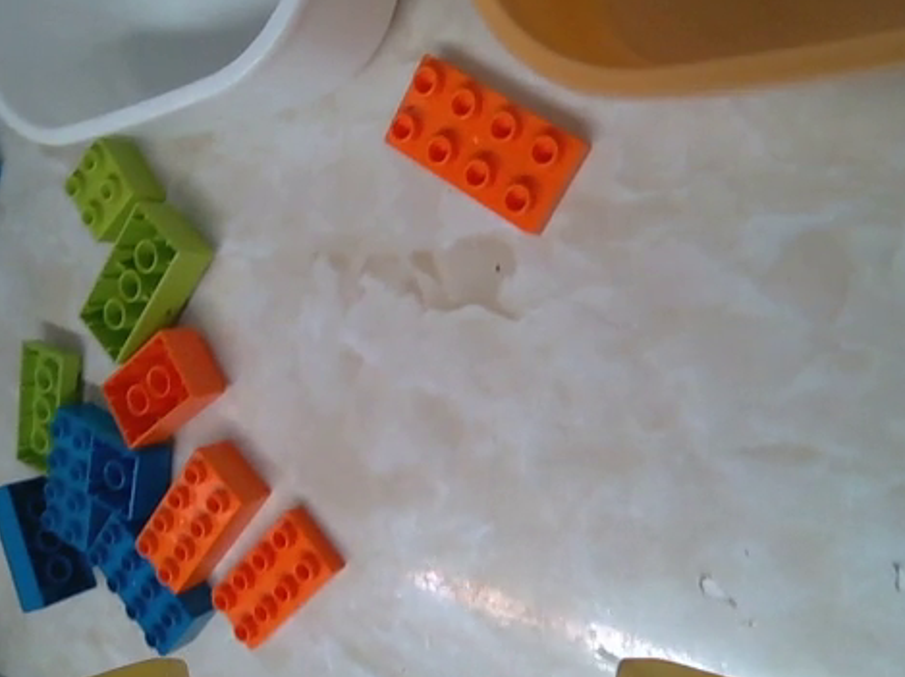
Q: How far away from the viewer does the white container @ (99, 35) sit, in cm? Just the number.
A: 31.6
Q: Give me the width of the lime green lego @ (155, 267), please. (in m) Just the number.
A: 0.038
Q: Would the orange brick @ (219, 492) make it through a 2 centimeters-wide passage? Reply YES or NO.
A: NO
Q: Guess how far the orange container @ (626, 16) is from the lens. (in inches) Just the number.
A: 8.6
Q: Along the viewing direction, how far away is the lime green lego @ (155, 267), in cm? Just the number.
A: 30.7
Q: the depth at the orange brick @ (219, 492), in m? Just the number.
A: 0.307
